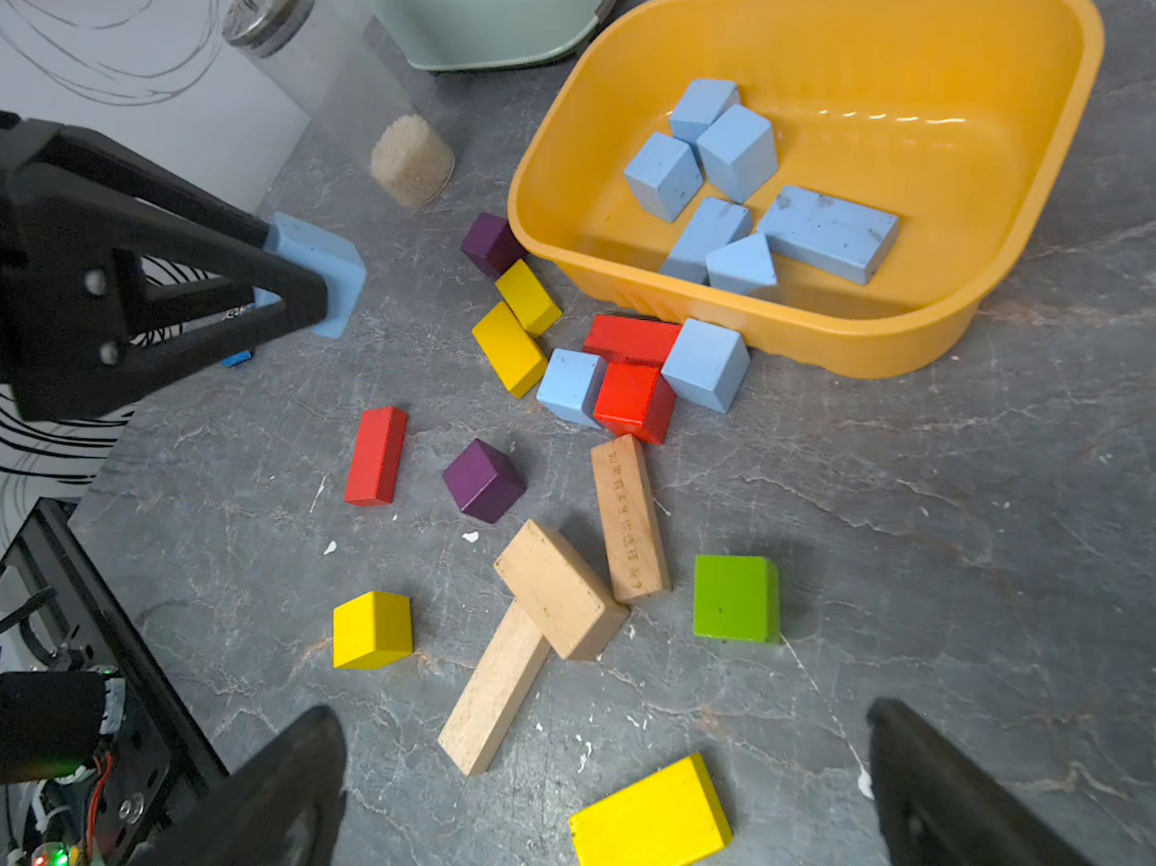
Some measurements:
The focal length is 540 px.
Question: Scanning upward from the bottom edge of the image, which of the blue cube near (709, 357) or the yellow block near (660, 823) do you hit first?
[A] the yellow block
[B] the blue cube
Answer: A

Question: Suppose the image is a map with north at the bottom. Is the green cube near (736, 589) north of the yellow block near (660, 823)?
[A] no
[B] yes
Answer: A

